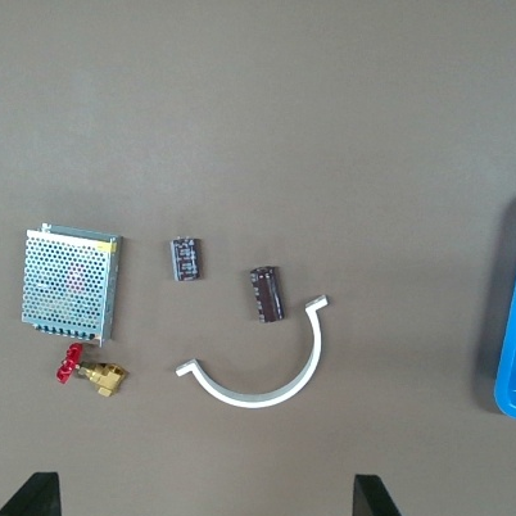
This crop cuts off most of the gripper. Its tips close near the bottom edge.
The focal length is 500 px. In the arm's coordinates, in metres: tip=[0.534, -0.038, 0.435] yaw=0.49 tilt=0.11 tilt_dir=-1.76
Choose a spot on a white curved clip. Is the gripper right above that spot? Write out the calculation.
White curved clip: pixel (249, 401)
Where the gripper would land: (253, 302)
Offset right in the image ≈ -0.007 m
Offset up in the image ≈ -0.120 m
Image right, in the arm's axes = (cos(yaw), sin(yaw)) = (cos(0.49), sin(0.49)) = (0.882, 0.471)
Image up, in the arm's axes = (-sin(yaw), cos(yaw)) = (-0.471, 0.882)
Move = offset right × image right + offset up × image up = -0.007 × (0.882, 0.471) + (-0.120) × (-0.471, 0.882) = (0.050, -0.109) m
Goal = tip + move = (0.534, -0.038) + (0.050, -0.109) = (0.584, -0.147) m
Distance to move = √(0.050² + (-0.109)²) = 0.120 m
Lined up (within 0.02 m)? 0.120 ≥ 0.02, so no
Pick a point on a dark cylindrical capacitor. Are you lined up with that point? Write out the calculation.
Dark cylindrical capacitor: pixel (263, 276)
Where the gripper would land: (253, 302)
Offset right in the image ≈ 0.012 m
Offset up in the image ≈ 0.033 m
Image right, in the arm's axes = (cos(yaw), sin(yaw)) = (cos(0.49), sin(0.49)) = (0.882, 0.471)
Image up, in the arm's axes = (-sin(yaw), cos(yaw)) = (-0.471, 0.882)
Move = offset right × image right + offset up × image up = 0.012 × (0.882, 0.471) + 0.033 × (-0.471, 0.882) = (-0.005, 0.035) m
Goal = tip + move = (0.534, -0.038) + (-0.005, 0.035) = (0.529, -0.003) m
Distance to move = √((-0.005)² + 0.035²) = 0.035 m
Lined up (within 0.02 m)? 0.035 ≥ 0.02, so no
